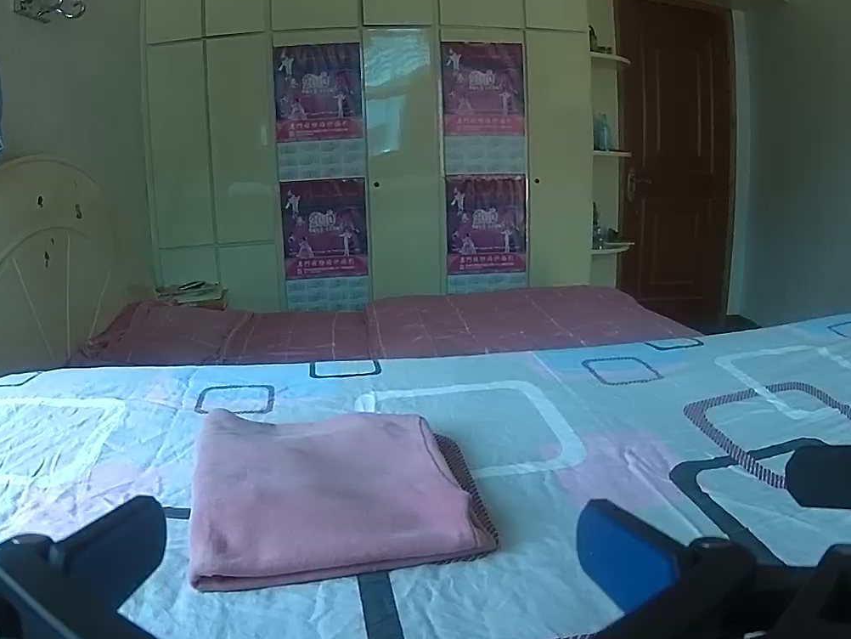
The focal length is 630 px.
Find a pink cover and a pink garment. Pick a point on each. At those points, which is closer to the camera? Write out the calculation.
Pink cover: at (548, 318), depth ≈ 204.8 cm
Pink garment: at (349, 494), depth ≈ 55.5 cm
Depths: 55.5 < 204.8
Closer to the camera: pink garment
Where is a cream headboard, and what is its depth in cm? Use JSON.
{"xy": [33, 264], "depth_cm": 153.5}
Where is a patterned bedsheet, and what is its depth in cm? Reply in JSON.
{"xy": [684, 429], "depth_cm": 72.1}
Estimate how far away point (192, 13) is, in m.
2.498
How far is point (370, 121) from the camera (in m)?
2.741
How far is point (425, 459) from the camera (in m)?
0.621
